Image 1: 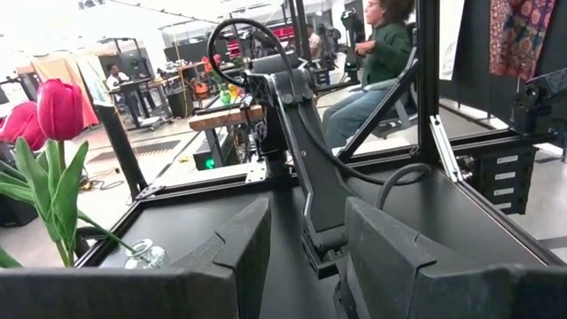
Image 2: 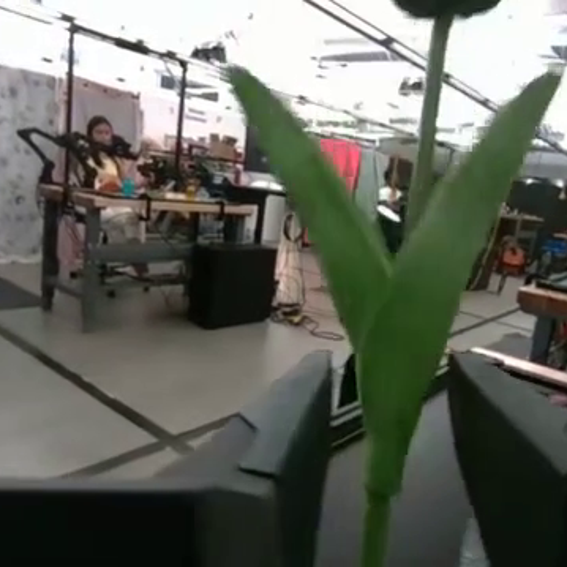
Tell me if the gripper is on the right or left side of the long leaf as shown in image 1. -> right
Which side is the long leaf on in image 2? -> right
